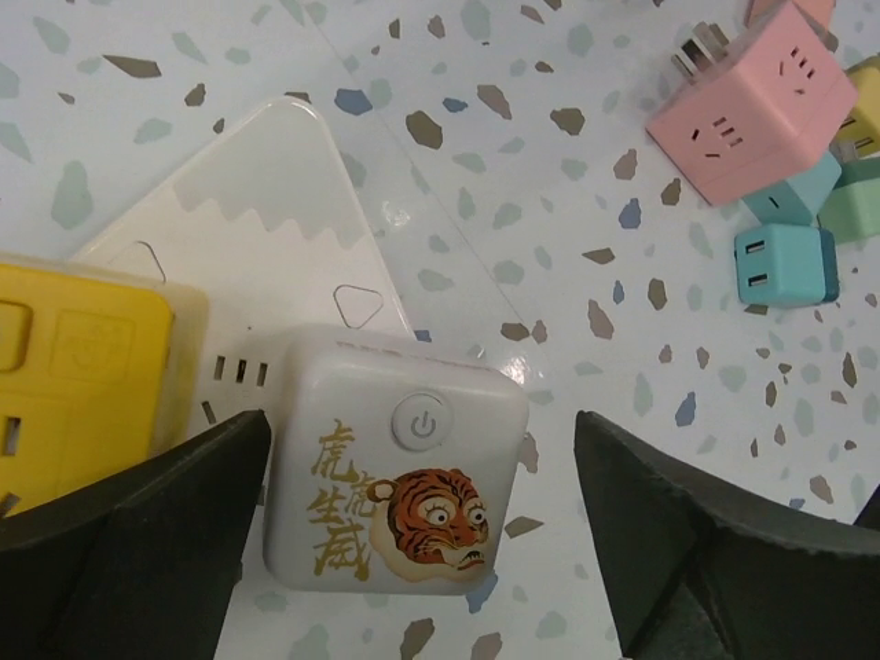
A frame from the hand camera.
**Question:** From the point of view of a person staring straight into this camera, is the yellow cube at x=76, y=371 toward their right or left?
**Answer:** right

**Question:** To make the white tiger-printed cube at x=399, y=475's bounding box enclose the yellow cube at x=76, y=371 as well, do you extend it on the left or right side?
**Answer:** left

